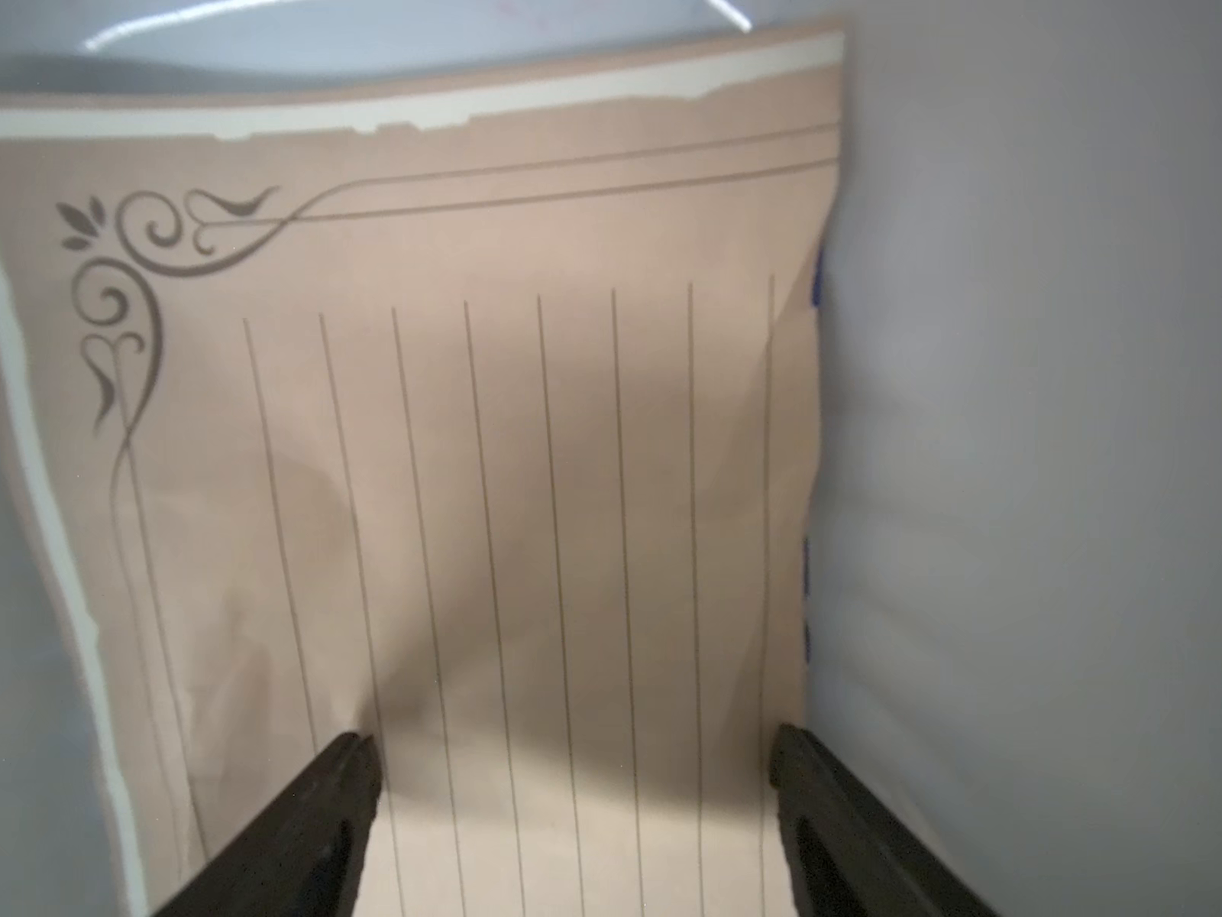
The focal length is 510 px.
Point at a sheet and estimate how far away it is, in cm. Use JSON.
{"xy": [499, 436], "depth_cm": 8.9}
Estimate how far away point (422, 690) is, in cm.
9.7
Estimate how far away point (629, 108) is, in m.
0.077
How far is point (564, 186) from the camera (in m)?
0.080
